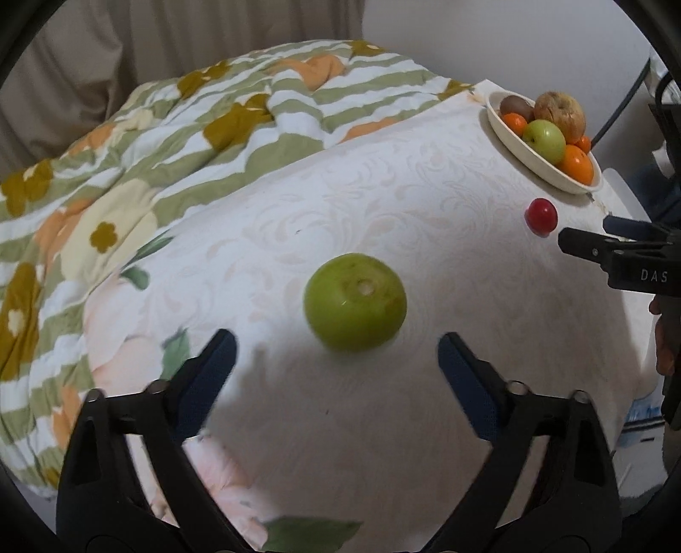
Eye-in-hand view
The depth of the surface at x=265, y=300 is 16 cm.
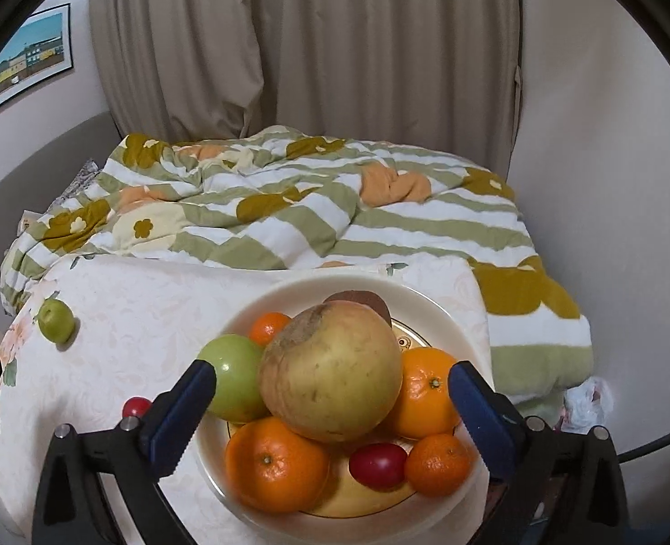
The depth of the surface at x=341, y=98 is 109 cm.
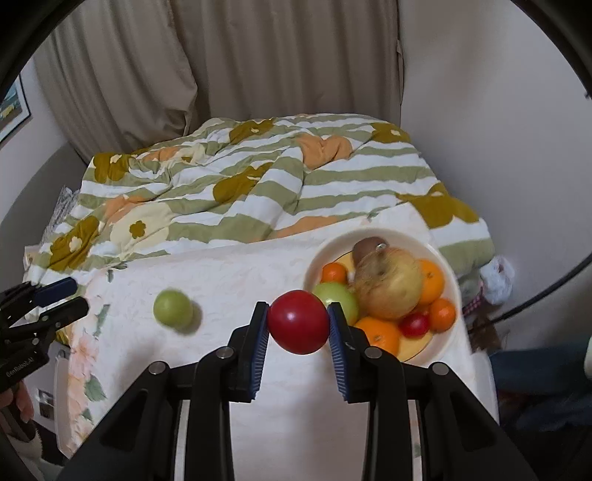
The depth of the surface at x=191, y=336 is 26 cm.
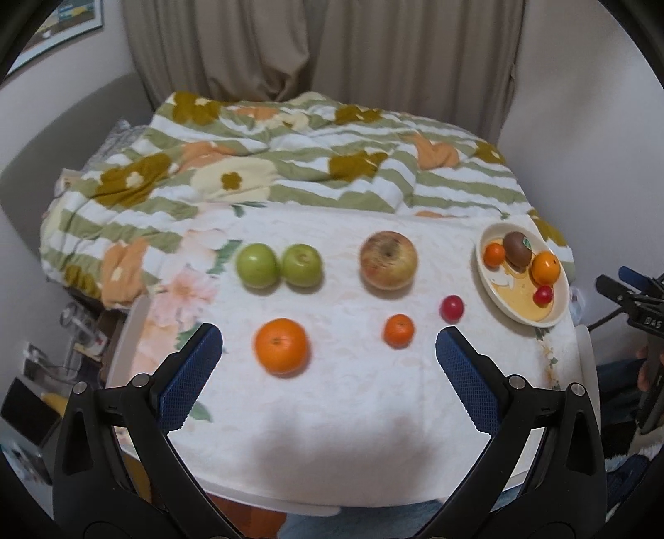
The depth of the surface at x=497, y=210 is 68 cm.
